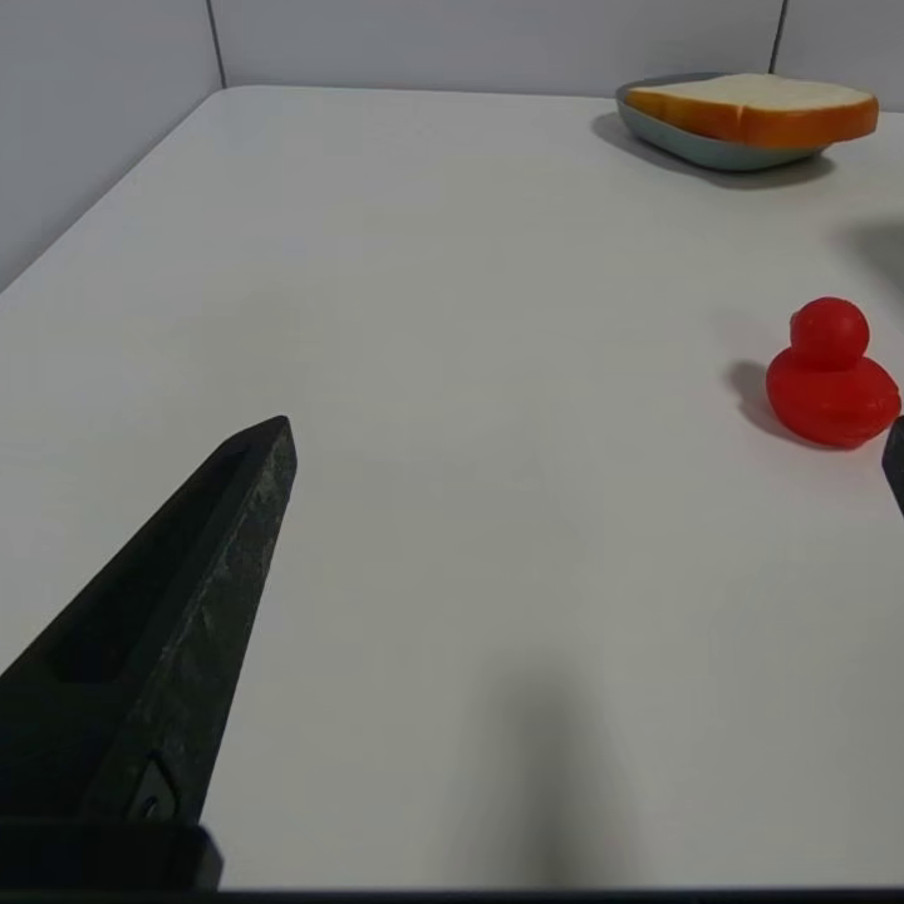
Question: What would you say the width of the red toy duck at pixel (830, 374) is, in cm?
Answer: 4.0

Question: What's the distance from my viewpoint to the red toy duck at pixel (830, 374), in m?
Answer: 0.293

